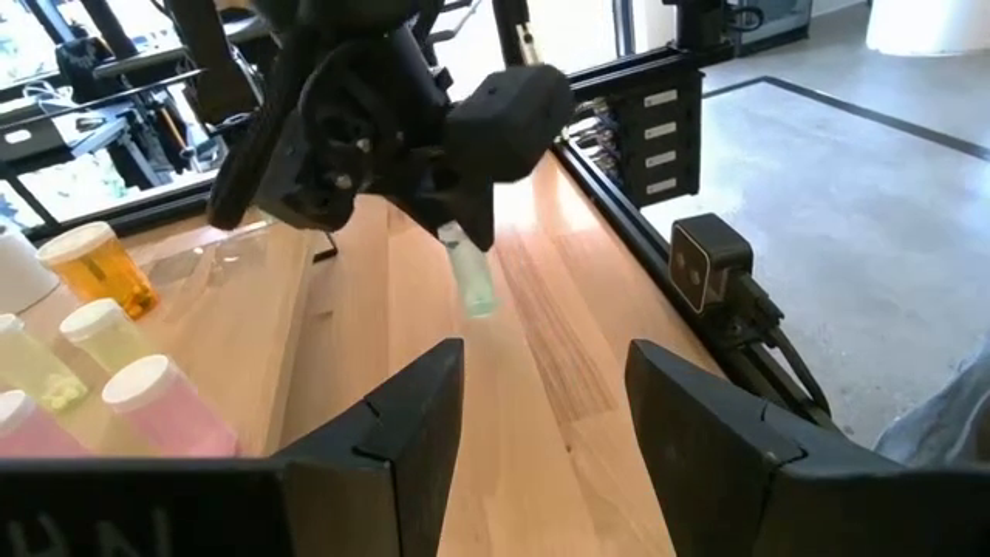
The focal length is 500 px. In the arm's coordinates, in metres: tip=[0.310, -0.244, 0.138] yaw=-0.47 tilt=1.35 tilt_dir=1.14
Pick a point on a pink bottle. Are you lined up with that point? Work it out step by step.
Pink bottle: pixel (149, 393)
Spot straight below the gripper: below the image
Offset right in the image ≈ -0.167 m
Offset up in the image ≈ 0.066 m
Image right, in the arm's axes = (cos(yaw), sin(yaw)) = (cos(-0.47), sin(-0.47)) = (0.892, -0.453)
Image up, in the arm's axes = (-sin(yaw), cos(yaw)) = (0.453, 0.892)
Move = offset right * image right + offset up * image up = -0.167 * (0.892, -0.453) + 0.066 * (0.453, 0.892) = (-0.119, 0.135) m
Goal = tip + move = (0.310, -0.244) + (-0.119, 0.135) = (0.191, -0.109) m
Distance to move = sqrt((-0.119)^2 + 0.135^2) = 0.180 m
Lined up (within 0.02 m)? 0.180 >= 0.02, so no
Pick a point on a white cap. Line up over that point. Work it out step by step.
White cap: pixel (84, 239)
Spot straight below the gripper: below the image
Offset right in the image ≈ -0.314 m
Offset up in the image ≈ 0.227 m
Image right, in the arm's axes = (cos(yaw), sin(yaw)) = (cos(-0.47), sin(-0.47)) = (0.892, -0.453)
Image up, in the arm's axes = (-sin(yaw), cos(yaw)) = (0.453, 0.892)
Move = offset right * image right + offset up * image up = -0.314 * (0.892, -0.453) + 0.227 * (0.453, 0.892) = (-0.177, 0.345) m
Goal = tip + move = (0.310, -0.244) + (-0.177, 0.345) = (0.133, 0.101) m
Distance to move = sqrt((-0.177)^2 + 0.345^2) = 0.388 m
Lined up already (within 0.02 m)? 0.388 >= 0.02, so no
